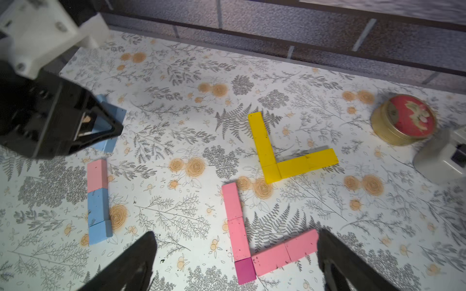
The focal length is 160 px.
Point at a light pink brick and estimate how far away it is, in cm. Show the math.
Position in the image: (96, 167)
Endpoints: (96, 160), (97, 189)
Span in the image = √((97 − 96)² + (189 − 160)²) = 29 px
Physical span ≈ 5.8 cm
Depth = focal length × physical span / span in the image = 160 × 5.8 / 29 = 32.0 cm
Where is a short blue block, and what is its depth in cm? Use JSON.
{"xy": [101, 229], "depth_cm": 29.6}
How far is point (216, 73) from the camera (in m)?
0.446
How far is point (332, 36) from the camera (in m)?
0.412
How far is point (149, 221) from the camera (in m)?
0.313
